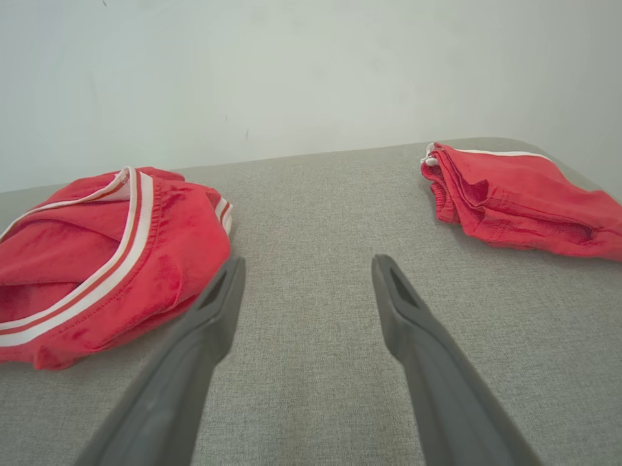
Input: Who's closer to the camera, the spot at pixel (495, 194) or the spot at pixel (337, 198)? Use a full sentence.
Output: In the depth comparison of the spot at pixel (495, 194) and the spot at pixel (337, 198), the closer one is the spot at pixel (495, 194).
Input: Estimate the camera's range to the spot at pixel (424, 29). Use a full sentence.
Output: In this image, the depth of the spot at pixel (424, 29) is roughly 55.8 cm.
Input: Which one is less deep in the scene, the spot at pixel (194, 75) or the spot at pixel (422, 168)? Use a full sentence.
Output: When the spot at pixel (194, 75) and the spot at pixel (422, 168) are compared by distance to the camera, the closer is the spot at pixel (422, 168).
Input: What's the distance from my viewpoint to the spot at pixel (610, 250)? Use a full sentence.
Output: From the viewpoint of this photo, the spot at pixel (610, 250) is 22.6 cm away.
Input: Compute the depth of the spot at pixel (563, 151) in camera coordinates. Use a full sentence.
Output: The spot at pixel (563, 151) sits 66.2 cm from the camera.
